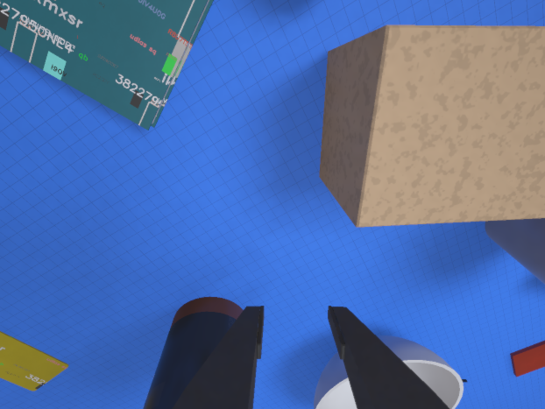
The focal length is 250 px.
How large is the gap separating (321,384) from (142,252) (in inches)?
7.04

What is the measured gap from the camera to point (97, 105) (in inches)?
5.52

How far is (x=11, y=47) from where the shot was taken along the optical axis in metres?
0.118

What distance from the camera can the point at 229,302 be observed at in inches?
8.10

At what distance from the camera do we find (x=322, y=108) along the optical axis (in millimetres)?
149

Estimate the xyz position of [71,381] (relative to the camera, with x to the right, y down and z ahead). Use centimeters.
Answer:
(-18.7, 16.5, 23.7)

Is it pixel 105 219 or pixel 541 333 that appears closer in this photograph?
pixel 105 219

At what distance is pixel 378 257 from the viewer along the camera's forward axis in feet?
0.657

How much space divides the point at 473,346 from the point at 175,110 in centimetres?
35.1

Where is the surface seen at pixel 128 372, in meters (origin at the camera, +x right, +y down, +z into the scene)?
(-0.135, 0.157, 0.238)

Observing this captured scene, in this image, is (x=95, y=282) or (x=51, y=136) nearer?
(x=51, y=136)

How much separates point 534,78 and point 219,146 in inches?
5.52

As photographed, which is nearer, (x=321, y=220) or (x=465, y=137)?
(x=465, y=137)

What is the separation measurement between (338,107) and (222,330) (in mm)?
164

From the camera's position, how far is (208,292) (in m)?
0.203

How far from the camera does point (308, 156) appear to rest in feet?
0.527

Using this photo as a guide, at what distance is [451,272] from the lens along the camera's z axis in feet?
0.698
